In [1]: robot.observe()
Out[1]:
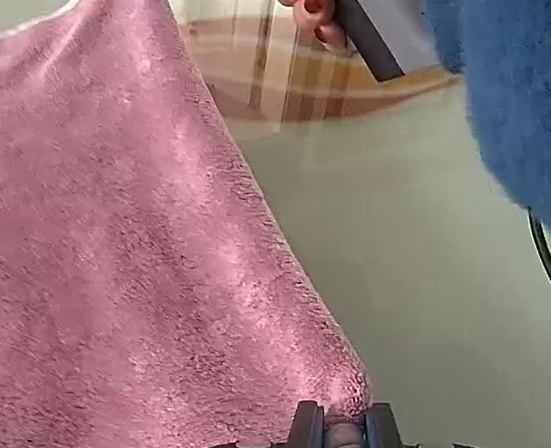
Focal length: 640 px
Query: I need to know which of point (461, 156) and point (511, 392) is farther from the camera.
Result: point (461, 156)
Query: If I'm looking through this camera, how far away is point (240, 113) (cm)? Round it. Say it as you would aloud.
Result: thirty-six centimetres
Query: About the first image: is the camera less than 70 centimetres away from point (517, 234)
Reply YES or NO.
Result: YES
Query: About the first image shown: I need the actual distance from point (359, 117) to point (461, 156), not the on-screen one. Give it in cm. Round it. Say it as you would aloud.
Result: seven centimetres
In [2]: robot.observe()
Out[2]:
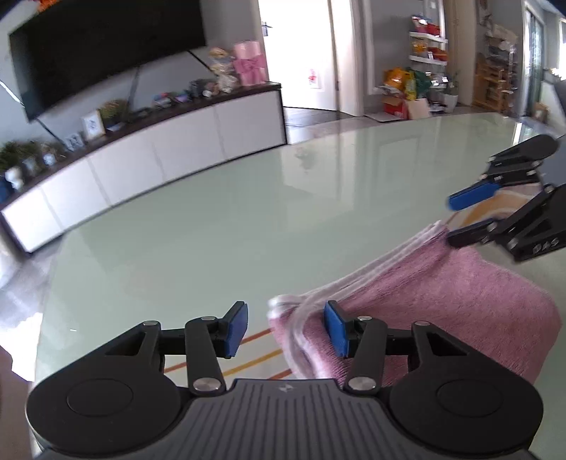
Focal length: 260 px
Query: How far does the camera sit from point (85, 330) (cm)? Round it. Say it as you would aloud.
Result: twenty-two centimetres
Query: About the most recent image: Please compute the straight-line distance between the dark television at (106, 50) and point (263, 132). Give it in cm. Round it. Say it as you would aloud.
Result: one hundred eight centimetres
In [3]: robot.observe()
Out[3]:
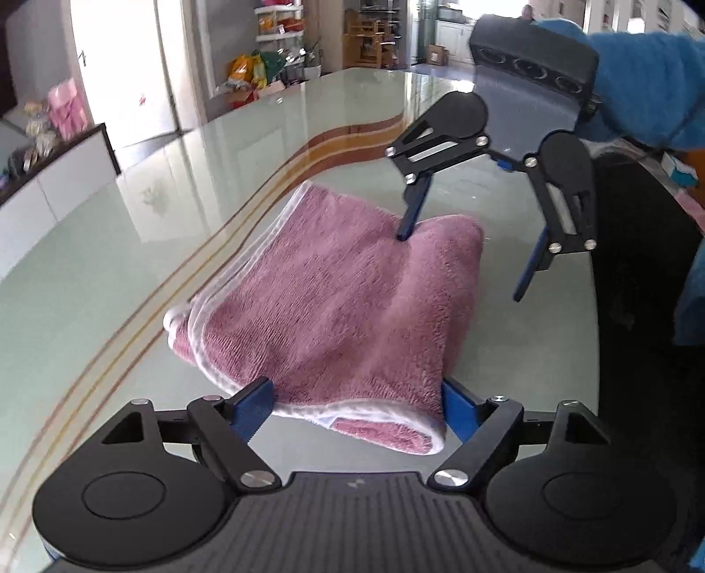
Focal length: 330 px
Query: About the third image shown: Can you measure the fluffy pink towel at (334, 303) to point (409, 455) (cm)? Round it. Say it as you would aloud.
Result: nine centimetres
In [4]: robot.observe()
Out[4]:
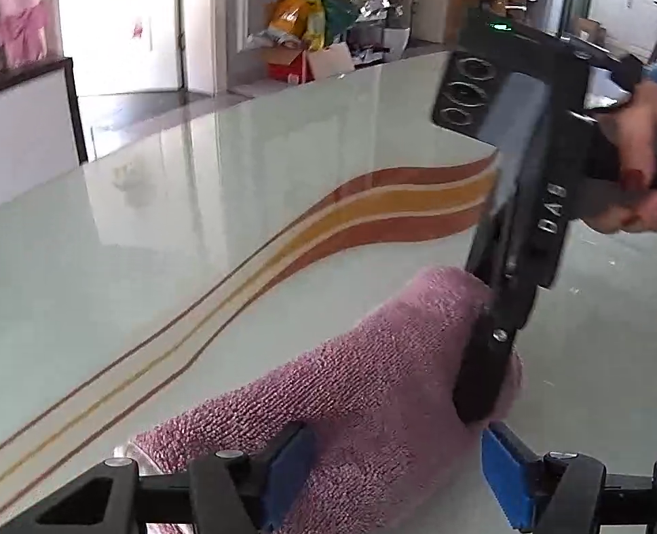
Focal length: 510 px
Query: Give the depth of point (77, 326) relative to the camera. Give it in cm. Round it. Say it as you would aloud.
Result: thirty-two centimetres
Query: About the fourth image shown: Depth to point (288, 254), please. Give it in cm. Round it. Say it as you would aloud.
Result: thirty-nine centimetres
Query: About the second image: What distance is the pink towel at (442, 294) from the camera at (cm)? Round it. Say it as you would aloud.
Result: seventeen centimetres
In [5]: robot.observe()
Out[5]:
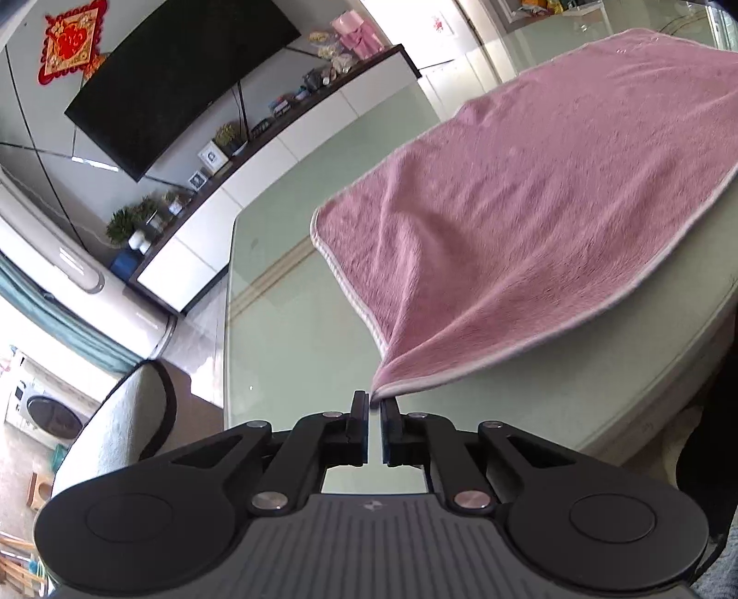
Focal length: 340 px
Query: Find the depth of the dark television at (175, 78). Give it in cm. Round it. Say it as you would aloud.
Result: one hundred twenty-three centimetres
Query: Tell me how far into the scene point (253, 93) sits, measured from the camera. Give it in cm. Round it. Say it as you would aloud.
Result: one hundred fifty-two centimetres
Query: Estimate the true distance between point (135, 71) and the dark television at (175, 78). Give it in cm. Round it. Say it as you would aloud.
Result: twenty-four centimetres
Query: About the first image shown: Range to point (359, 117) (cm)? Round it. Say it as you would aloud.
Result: thirty-eight centimetres
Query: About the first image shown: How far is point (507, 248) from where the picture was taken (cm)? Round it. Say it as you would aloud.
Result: thirty-one centimetres
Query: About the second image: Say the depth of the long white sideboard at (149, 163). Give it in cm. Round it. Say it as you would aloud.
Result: one hundred twenty-three centimetres
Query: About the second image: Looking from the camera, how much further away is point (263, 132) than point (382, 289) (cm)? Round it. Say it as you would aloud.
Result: one hundred twenty-six centimetres
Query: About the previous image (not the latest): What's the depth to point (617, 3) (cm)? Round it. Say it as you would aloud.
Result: three hundred eighty-nine centimetres
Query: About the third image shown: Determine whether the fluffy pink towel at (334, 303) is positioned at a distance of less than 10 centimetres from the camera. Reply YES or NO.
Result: NO
